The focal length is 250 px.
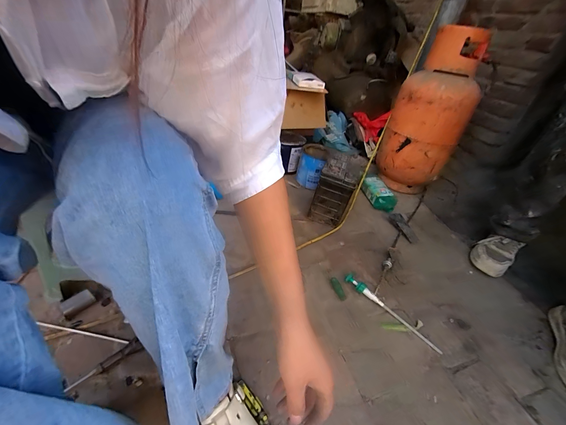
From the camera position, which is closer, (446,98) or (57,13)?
(57,13)

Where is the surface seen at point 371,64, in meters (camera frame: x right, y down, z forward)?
(0.515, -0.860, 1.470)

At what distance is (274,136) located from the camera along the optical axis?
0.315 meters

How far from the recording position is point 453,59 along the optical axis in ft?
3.272

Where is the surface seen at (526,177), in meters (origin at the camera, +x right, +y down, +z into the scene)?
(0.847, -0.123, 0.879)

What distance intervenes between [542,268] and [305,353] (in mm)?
1057

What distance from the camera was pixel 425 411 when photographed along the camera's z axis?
52.7 centimetres

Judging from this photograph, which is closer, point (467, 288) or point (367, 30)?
point (467, 288)

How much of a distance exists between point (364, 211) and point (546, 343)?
672 mm

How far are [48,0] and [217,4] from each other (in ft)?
0.354

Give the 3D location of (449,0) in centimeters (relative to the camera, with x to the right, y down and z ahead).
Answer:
(87.3, -110.8, 132.7)

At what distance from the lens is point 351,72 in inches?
63.41

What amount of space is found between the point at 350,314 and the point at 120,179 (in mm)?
666

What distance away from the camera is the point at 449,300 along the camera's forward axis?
77.9cm

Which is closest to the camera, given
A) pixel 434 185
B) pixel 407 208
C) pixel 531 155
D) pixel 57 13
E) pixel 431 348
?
pixel 57 13

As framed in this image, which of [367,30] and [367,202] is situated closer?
[367,202]

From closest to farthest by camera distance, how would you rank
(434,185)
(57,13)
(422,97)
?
(57,13) < (422,97) < (434,185)

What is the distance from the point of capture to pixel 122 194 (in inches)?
7.19

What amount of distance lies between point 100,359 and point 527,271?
1.309 metres

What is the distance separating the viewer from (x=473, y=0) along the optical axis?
131.1cm

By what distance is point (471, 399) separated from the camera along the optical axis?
1.823 feet

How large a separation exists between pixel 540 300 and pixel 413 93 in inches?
34.91

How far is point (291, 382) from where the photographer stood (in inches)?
11.31
